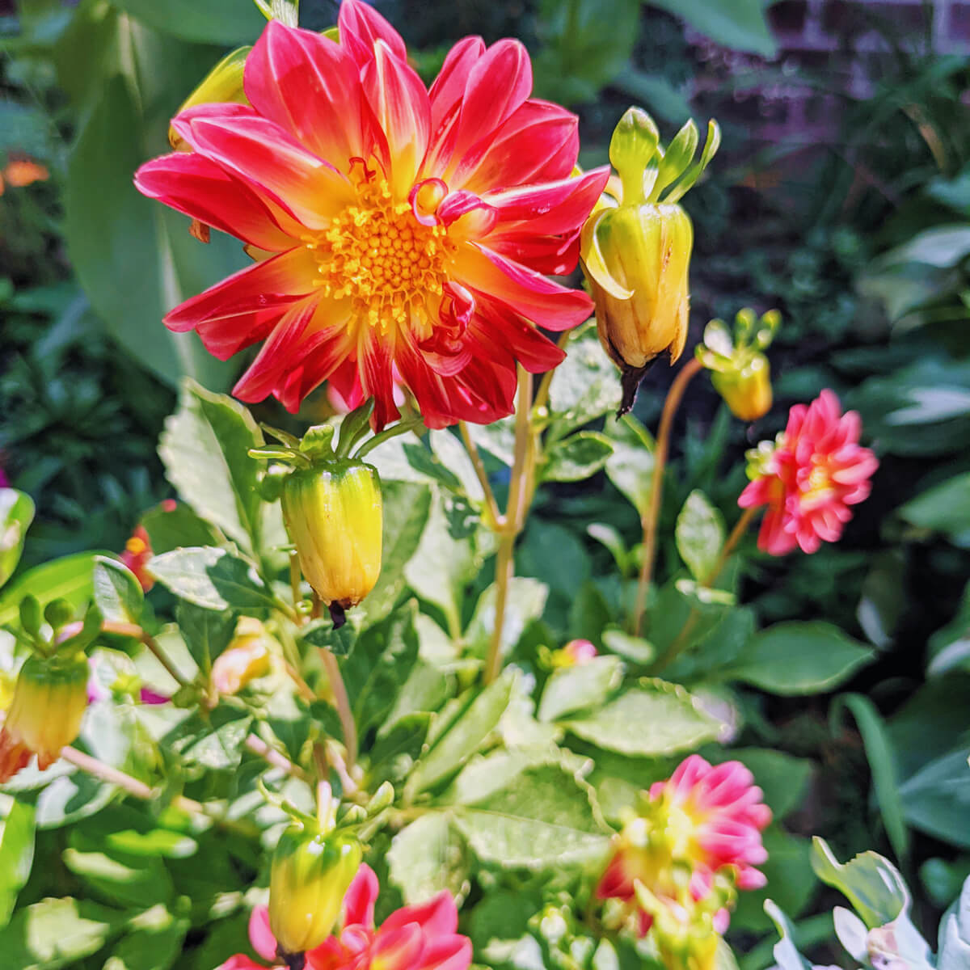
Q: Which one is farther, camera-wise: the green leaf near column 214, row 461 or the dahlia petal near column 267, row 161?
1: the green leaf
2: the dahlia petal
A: 1
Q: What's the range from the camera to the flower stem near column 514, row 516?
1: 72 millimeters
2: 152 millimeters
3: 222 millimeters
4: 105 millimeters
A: 3
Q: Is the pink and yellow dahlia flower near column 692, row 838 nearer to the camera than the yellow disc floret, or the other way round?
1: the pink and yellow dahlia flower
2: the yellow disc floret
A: 2
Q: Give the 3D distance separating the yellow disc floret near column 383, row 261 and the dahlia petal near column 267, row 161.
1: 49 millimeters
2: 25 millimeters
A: 2
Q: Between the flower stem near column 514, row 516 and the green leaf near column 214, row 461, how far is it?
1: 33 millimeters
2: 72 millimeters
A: 2
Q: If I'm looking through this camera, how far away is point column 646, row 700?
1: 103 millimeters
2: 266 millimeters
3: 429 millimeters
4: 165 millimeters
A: 2
